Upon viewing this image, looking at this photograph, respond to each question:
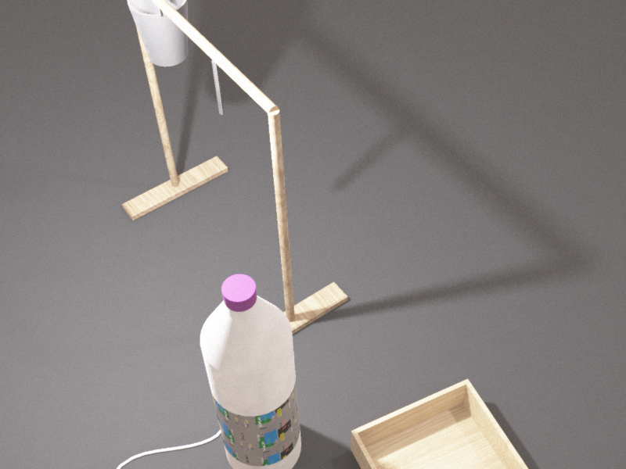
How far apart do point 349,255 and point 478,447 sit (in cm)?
31.9

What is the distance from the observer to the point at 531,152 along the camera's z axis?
1.298m

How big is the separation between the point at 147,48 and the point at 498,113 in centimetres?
59.0

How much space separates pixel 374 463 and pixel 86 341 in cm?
39.8

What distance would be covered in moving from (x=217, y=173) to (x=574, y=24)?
68.6cm

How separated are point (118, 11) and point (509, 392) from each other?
0.974m

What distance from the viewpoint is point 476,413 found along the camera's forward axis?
1.000m

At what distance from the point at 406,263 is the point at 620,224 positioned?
0.307m

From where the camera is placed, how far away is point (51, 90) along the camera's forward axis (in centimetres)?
141.9

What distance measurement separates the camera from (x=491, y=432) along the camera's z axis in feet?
3.216

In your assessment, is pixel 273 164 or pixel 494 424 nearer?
pixel 273 164

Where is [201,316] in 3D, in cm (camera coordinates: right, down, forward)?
(-14.5, 10.6, 112.5)

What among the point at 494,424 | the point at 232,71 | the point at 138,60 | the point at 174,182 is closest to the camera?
the point at 232,71

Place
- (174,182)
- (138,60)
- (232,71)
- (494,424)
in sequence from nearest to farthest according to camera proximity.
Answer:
(232,71)
(494,424)
(174,182)
(138,60)

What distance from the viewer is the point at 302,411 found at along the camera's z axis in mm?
1034

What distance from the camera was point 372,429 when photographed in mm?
975

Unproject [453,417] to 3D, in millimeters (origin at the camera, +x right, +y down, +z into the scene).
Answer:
(165, 215, 1020)

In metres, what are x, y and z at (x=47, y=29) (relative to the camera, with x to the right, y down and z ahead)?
(-0.467, -0.361, 1.523)

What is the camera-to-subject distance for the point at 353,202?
124.4cm

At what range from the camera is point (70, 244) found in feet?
3.965

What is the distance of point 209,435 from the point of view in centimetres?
101.7

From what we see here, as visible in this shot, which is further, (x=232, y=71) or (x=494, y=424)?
(x=494, y=424)
